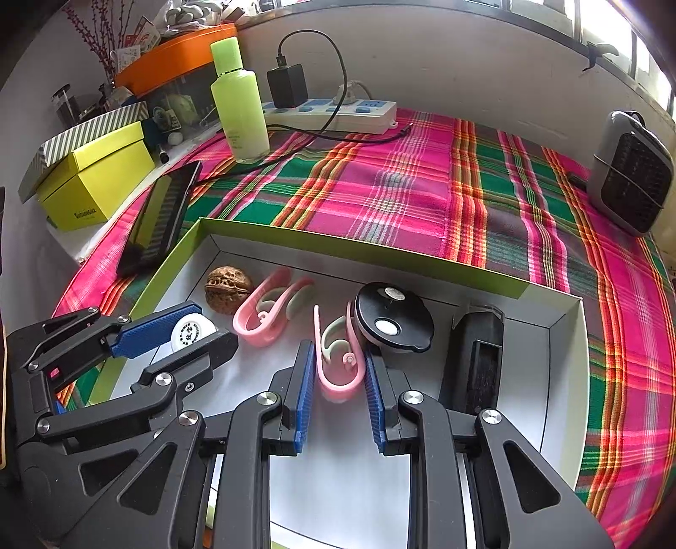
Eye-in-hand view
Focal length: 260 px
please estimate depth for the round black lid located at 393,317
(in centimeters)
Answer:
The distance from the camera to the round black lid located at 393,317 comes out to 11.6 cm.
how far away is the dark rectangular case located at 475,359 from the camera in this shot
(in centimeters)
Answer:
The range from the camera to the dark rectangular case located at 475,359 is 9.8 cm.
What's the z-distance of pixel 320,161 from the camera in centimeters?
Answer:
Seen from the camera, pixel 320,161 lies at a depth of 24.2 cm.
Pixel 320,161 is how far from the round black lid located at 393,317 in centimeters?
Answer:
The vector from the round black lid located at 393,317 to pixel 320,161 has a length of 19.1 cm.
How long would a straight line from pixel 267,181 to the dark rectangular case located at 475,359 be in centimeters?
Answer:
The vector from pixel 267,181 to the dark rectangular case located at 475,359 has a length of 23.0 cm.
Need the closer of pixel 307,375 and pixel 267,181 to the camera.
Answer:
In the comparison between pixel 307,375 and pixel 267,181, the closer to the camera is pixel 307,375.
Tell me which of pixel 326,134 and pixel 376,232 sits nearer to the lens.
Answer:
Of pixel 326,134 and pixel 376,232, the one in front from the camera's view is pixel 376,232.
